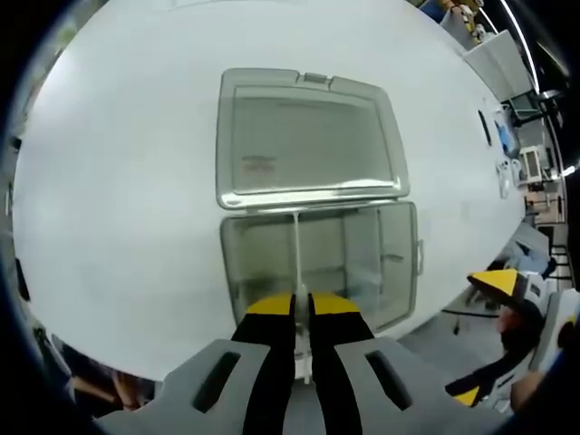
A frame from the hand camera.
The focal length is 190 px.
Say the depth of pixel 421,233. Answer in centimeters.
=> 21.6
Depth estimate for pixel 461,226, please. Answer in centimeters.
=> 25.0
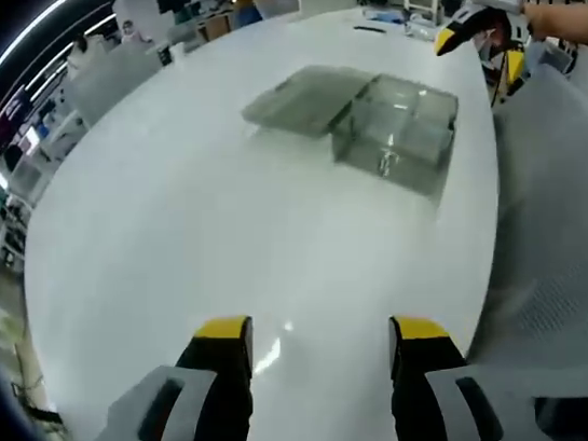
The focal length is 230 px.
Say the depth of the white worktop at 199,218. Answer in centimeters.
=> 23.4
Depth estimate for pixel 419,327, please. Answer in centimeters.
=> 8.4
